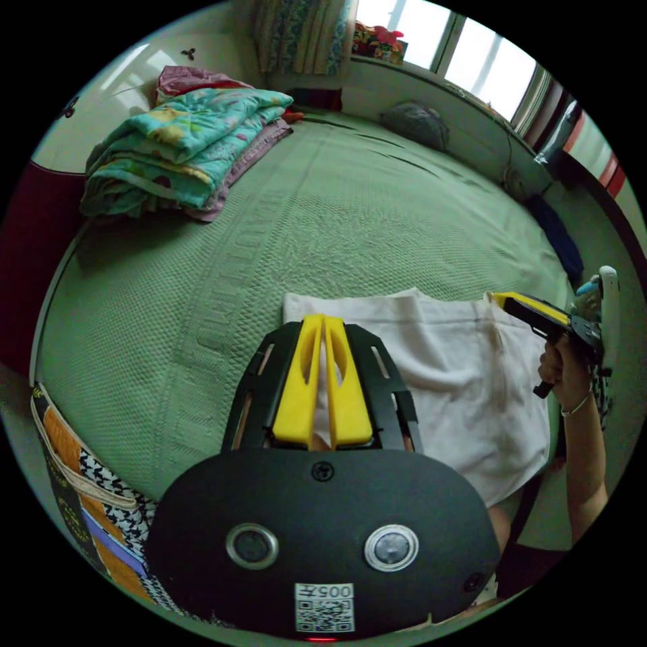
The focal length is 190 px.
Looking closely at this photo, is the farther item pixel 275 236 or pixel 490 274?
pixel 490 274

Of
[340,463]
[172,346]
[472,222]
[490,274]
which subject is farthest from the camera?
[472,222]

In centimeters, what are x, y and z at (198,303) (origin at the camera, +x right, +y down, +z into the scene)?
(-18.2, -3.7, 23.2)

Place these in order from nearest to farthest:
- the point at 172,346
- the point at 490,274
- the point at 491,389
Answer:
the point at 172,346, the point at 491,389, the point at 490,274

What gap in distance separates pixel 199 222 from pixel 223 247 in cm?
10.8

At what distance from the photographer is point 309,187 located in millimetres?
350

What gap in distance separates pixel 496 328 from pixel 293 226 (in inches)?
16.28

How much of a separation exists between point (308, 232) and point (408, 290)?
189 millimetres

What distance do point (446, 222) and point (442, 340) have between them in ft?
1.116

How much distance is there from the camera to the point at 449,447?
0.214 metres

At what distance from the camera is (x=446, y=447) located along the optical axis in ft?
0.702

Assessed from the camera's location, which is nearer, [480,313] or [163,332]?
[163,332]

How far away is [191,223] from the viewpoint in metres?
0.280

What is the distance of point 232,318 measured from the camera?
9.08 inches

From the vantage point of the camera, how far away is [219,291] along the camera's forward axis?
24.1cm

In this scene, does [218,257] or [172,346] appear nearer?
[172,346]

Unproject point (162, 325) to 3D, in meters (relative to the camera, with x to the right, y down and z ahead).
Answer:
(-0.237, -0.006, 0.211)

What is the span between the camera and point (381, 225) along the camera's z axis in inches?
12.81

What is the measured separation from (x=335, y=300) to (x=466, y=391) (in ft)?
0.811

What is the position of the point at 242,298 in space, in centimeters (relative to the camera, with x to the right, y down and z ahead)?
(-11.5, -4.3, 24.1)

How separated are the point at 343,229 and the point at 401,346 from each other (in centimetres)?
22.2

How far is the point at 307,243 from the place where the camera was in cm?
28.6

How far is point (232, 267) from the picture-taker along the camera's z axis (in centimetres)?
25.6
